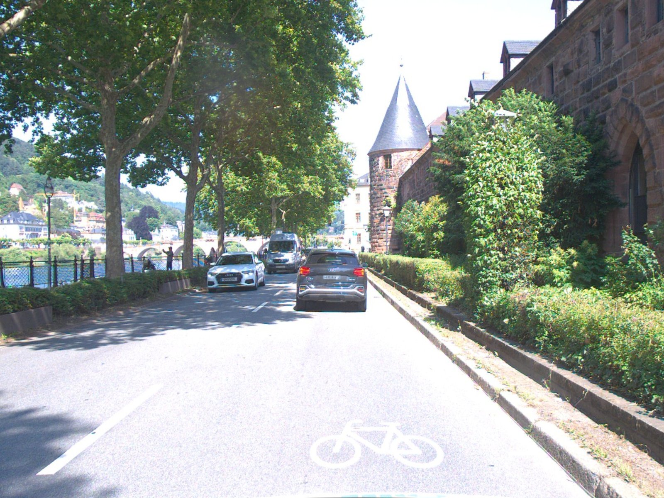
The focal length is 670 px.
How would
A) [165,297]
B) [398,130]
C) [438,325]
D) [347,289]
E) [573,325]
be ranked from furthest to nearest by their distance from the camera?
[398,130], [165,297], [347,289], [438,325], [573,325]

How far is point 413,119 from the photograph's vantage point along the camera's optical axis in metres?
75.0

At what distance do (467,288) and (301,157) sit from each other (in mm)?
39016

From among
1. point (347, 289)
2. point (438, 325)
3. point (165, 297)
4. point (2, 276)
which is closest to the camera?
point (438, 325)

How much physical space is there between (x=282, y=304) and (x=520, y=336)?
35.1 ft

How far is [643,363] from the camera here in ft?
17.3

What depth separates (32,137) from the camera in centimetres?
3188

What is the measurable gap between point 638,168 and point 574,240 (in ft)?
9.05

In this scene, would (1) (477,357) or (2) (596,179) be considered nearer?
(1) (477,357)

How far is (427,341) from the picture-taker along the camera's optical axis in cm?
1103

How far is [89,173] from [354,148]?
40.4 meters

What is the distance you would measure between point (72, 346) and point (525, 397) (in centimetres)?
795

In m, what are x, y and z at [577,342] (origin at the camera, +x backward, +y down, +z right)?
(-6.57, 0.88, 2.44)

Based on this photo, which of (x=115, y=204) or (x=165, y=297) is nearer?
(x=165, y=297)

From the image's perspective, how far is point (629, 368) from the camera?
214 inches

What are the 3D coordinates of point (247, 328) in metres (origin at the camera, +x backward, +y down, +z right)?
(-12.76, 1.43, -1.59)

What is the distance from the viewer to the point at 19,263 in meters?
26.4

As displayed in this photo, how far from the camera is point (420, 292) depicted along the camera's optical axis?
18.0 meters

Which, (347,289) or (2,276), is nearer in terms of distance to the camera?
(347,289)

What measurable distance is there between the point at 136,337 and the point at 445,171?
611 inches

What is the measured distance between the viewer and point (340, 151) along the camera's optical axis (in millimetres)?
75968

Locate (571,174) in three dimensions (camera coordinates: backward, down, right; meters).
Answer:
(-18.99, -2.05, 6.89)

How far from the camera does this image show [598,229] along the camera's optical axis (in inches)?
786
